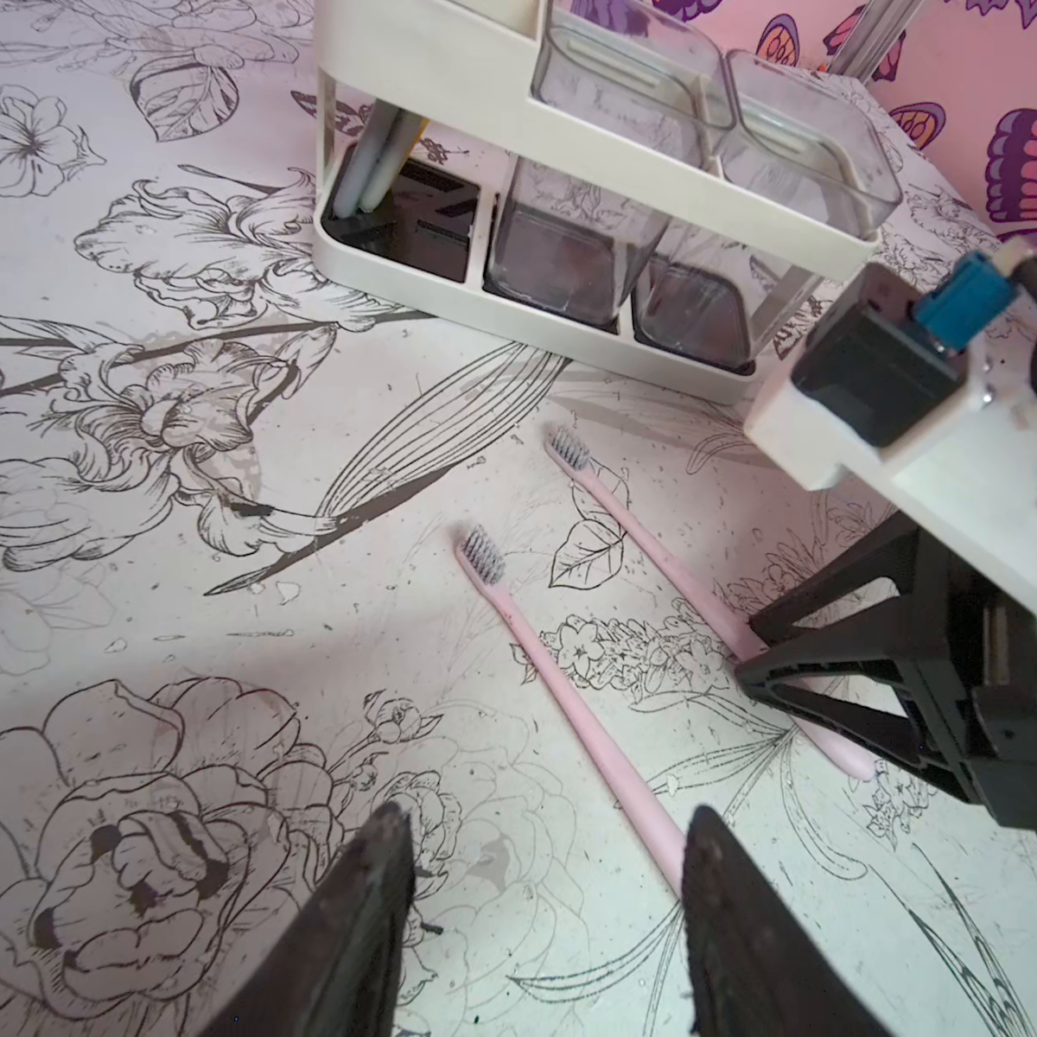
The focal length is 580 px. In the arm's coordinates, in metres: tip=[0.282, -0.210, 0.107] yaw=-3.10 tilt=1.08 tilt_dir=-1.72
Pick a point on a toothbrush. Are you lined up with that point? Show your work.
Toothbrush: pixel (477, 552)
Where the gripper would land if lowered straight down: (443, 869)
Offset right in the picture ≈ 0.000 m
Offset up in the picture ≈ 0.091 m
Picture right, in the arm's axes = (cos(yaw), sin(yaw)) = (cos(-3.10), sin(-3.10)) = (-0.999, -0.042)
Picture up, in the arm's axes = (-sin(yaw), cos(yaw)) = (0.042, -0.999)
Move = offset right × picture right + offset up × picture up = 0.000 × (-0.999, -0.042) + 0.091 × (0.042, -0.999) = (0.004, -0.091) m
New position = tip + move = (0.282, -0.210) + (0.004, -0.091) = (0.286, -0.301) m
Length of the move = √(0.004² + (-0.091)²) = 0.091 m
Lined up (within 0.02 m)? 0.091 ≥ 0.02, so no
